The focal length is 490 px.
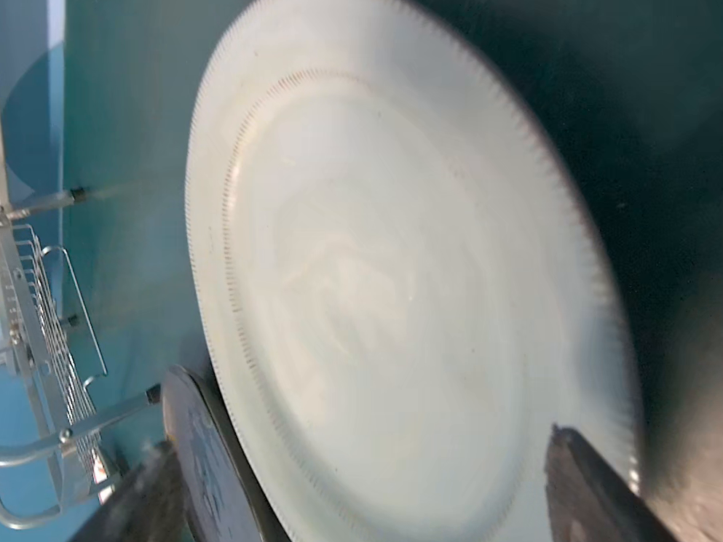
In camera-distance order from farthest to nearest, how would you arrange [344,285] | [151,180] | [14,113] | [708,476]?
[14,113], [151,180], [344,285], [708,476]

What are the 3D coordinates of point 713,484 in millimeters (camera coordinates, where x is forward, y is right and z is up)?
(123, 80, -44)

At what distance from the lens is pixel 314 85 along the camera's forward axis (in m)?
0.17

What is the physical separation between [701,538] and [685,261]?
65 millimetres

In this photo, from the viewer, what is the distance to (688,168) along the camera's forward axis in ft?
0.34

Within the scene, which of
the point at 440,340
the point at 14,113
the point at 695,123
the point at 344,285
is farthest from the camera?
the point at 14,113

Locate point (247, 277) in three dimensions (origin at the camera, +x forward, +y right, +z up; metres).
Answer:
(0.245, -0.056, -0.001)

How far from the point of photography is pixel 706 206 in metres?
0.10

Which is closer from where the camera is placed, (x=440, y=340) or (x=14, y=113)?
(x=440, y=340)

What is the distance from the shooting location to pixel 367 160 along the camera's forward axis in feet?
0.52

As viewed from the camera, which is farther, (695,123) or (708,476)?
(708,476)

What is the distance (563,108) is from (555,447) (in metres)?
0.07

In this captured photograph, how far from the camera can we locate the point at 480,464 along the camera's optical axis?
15.6 cm

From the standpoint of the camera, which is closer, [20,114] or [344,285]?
[344,285]

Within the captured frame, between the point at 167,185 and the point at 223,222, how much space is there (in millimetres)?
119

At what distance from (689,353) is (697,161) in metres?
0.04

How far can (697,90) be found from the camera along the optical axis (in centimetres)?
9.7

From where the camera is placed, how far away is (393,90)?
0.14 m

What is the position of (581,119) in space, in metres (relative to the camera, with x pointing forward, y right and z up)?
(0.116, 0.053, 0.035)

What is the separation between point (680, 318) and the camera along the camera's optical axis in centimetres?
11.5

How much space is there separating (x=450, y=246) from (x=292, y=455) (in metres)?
0.15

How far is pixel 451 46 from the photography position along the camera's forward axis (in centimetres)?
11.1
